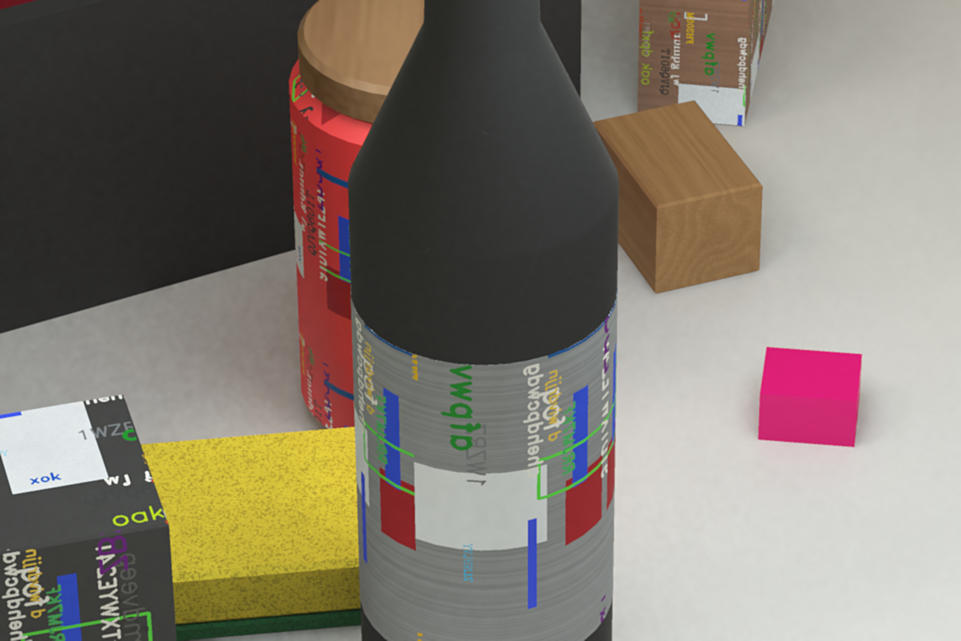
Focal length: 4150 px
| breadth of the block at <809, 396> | 3 centimetres |
